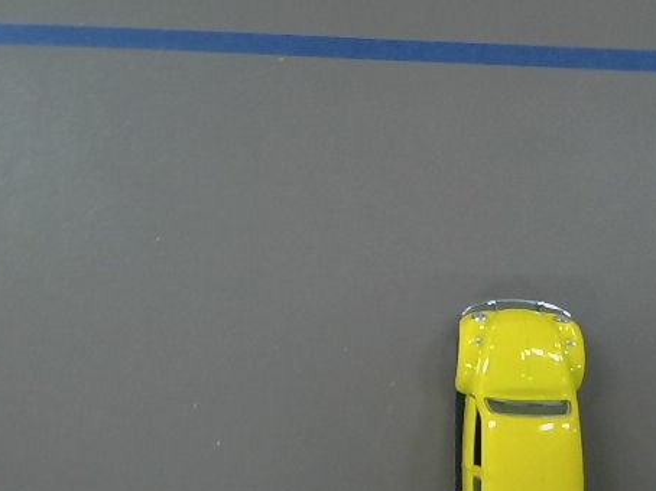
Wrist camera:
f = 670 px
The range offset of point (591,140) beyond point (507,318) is 42 millimeters.
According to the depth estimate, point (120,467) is 280 millimeters from the camera.
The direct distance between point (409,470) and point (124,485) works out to 118 millimeters.
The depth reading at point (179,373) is 288 millimeters.
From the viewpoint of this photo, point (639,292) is 287 millimeters away.
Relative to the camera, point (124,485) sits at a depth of 278 millimeters.
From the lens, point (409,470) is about 274 millimeters away.
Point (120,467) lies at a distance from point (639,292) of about 234 millimeters.
